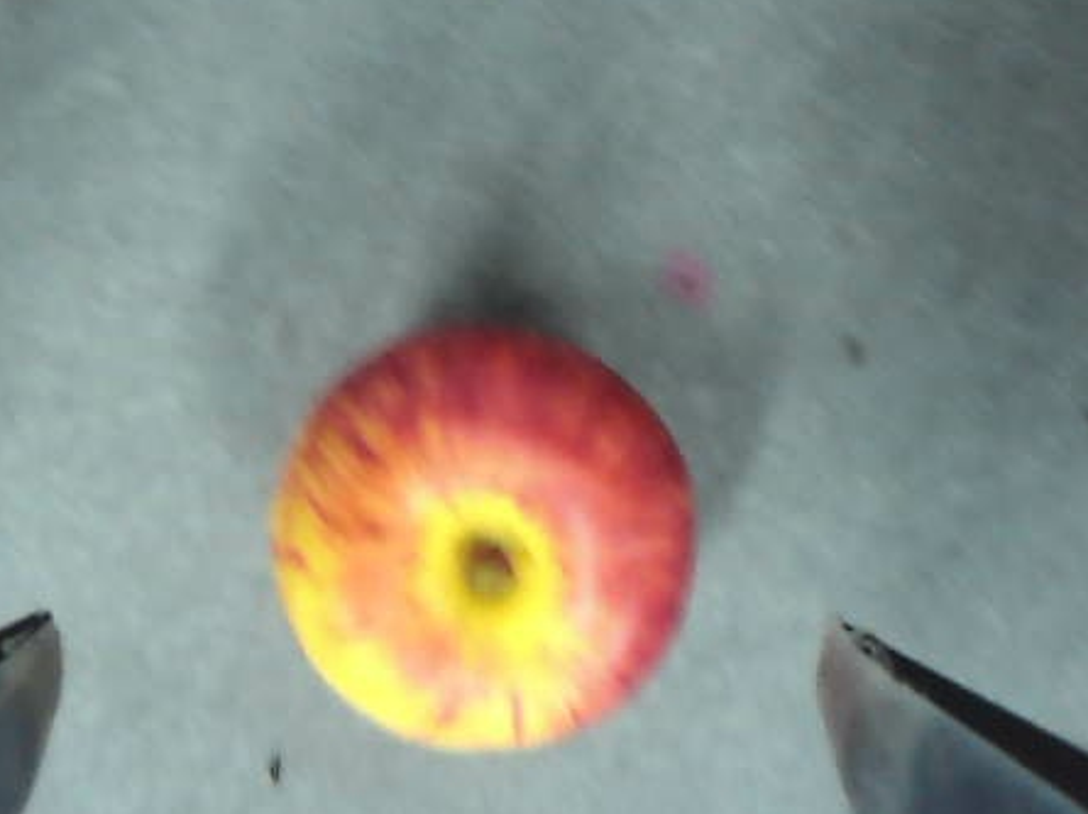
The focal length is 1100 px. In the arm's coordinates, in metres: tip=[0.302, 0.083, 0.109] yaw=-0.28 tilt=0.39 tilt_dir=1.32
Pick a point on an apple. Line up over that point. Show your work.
Apple: at (485, 539)
Spot straight below the gripper: (464, 601)
Error right in the picture ≈ 0.003 m
Error up in the picture ≈ 0.010 m
Picture right, in the arm's axes = (cos(yaw), sin(yaw)) = (cos(-0.28), sin(-0.28)) = (0.961, -0.276)
Picture up, in the arm's axes = (-sin(yaw), cos(yaw)) = (0.276, 0.961)
Move = error right · picture right + error up · picture up = 0.003 · (0.961, -0.276) + 0.010 · (0.276, 0.961) = (0.006, 0.009) m
Goal = tip + move = (0.302, 0.083) + (0.006, 0.009) = (0.308, 0.092) m
Distance to move = √(0.006² + 0.009²) = 0.011 m
Lined up before moving (within 0.02 m)? 0.011 < 0.02, so yes
